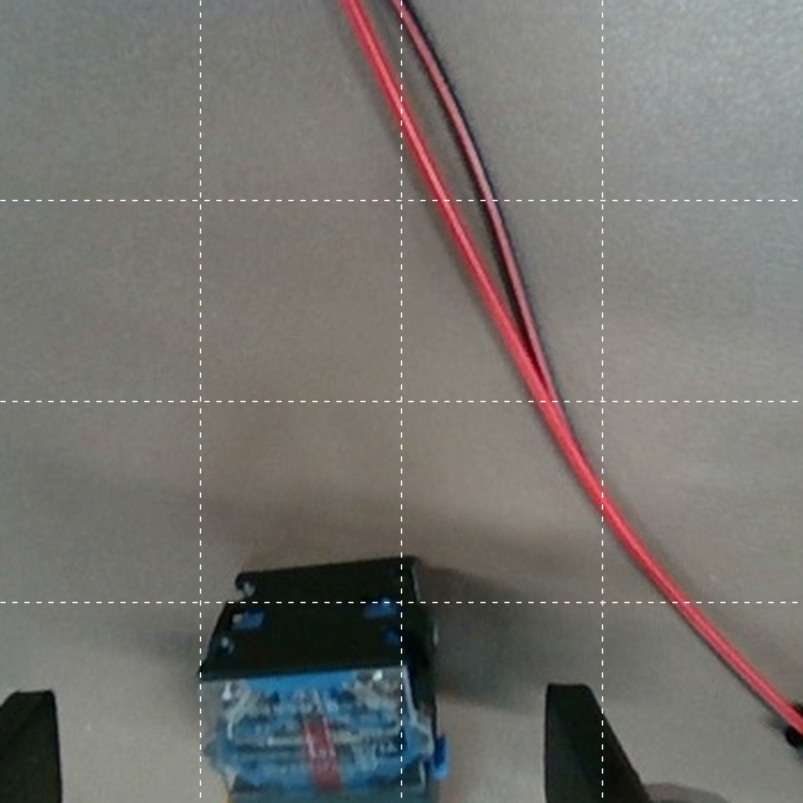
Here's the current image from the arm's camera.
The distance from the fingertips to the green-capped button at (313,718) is one inch.
